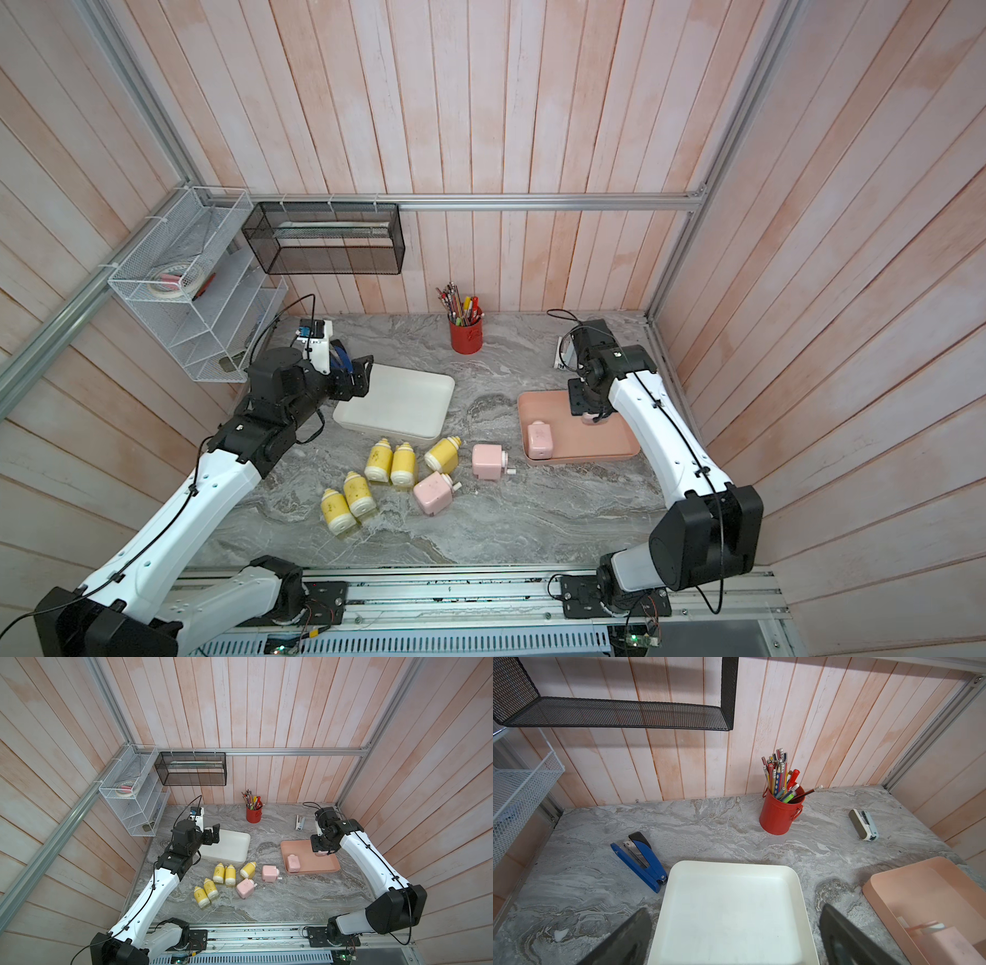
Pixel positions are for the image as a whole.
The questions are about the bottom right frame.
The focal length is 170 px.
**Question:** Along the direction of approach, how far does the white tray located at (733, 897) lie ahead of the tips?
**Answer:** about 7.3 inches

